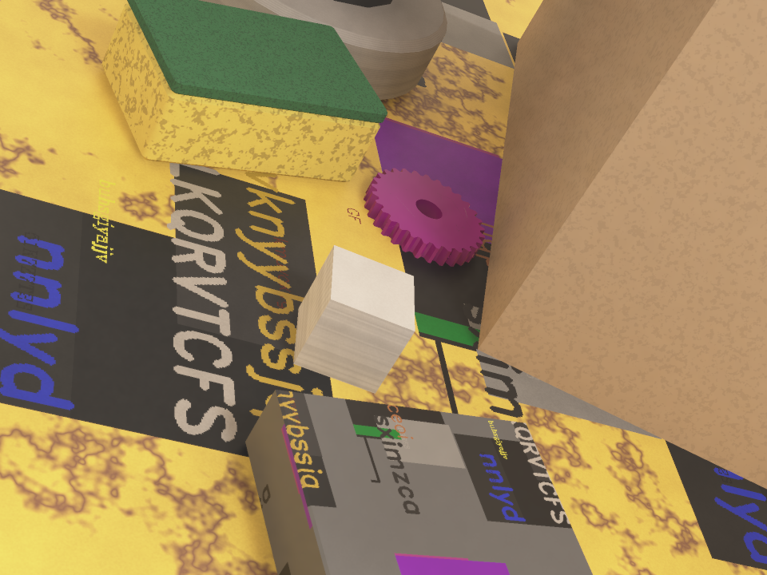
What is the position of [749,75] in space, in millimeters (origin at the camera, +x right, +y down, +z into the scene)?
(120, -69, 429)

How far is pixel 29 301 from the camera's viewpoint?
1.356 ft

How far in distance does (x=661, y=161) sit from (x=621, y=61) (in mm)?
64

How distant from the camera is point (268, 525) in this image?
1.263ft

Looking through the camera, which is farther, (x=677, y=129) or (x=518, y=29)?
(x=518, y=29)

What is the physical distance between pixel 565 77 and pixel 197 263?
205mm

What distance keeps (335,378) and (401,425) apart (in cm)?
5.1

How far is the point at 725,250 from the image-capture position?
46.6 centimetres

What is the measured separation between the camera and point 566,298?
486mm

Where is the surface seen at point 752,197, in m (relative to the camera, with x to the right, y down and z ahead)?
(0.127, -0.031, 0.453)

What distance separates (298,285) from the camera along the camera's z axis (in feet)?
1.586

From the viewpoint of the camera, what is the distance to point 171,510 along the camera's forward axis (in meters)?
0.375

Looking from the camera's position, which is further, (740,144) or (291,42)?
(291,42)

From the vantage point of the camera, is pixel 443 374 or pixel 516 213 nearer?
pixel 443 374

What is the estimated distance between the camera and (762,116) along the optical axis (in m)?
0.437

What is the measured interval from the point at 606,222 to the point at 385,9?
20.0 cm

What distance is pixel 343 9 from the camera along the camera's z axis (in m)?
0.594
